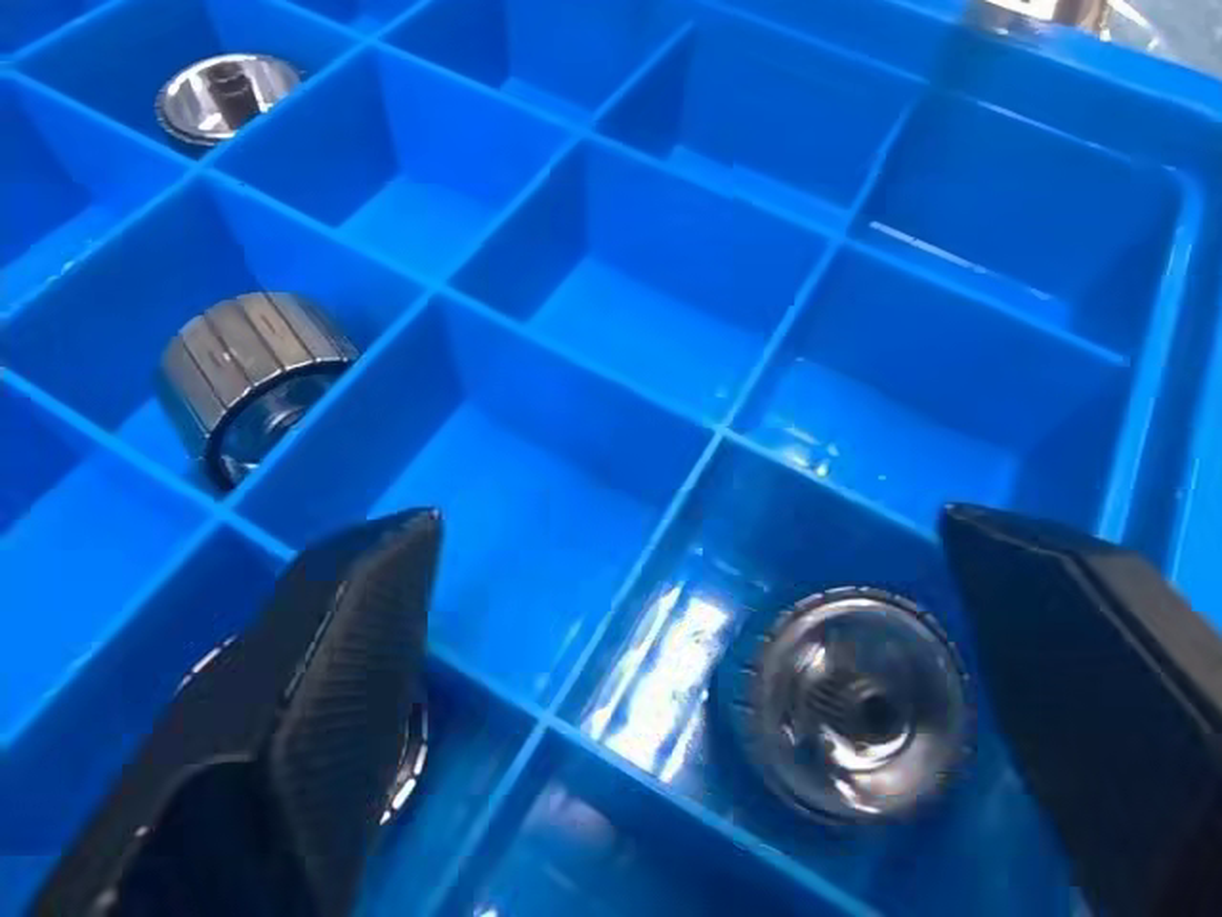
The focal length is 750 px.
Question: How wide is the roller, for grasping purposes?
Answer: 3.2 centimetres.

